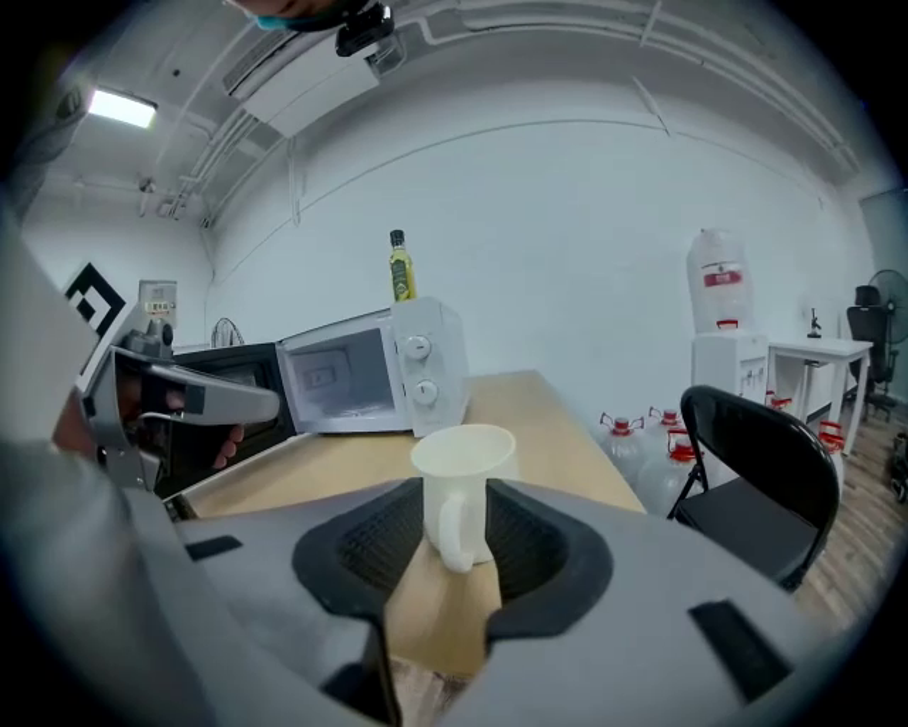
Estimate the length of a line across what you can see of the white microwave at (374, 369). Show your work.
True size ≈ 22.8 cm
Edges: (364, 316), (387, 430)
Size in pixels = sqrt((387 - 364)^2 + (430 - 316)^2) = 116 px
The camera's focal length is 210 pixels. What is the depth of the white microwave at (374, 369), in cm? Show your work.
Distance from the camera = focal length * true size / size in pixels = 210 * 22.8 / 116 = 41.3 cm
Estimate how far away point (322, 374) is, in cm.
58.9
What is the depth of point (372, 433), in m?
0.442
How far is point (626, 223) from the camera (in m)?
0.751
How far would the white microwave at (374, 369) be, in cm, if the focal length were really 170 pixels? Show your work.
Distance from the camera = focal length * true size / size in pixels = 170 * 22.8 / 116 = 33.4 cm
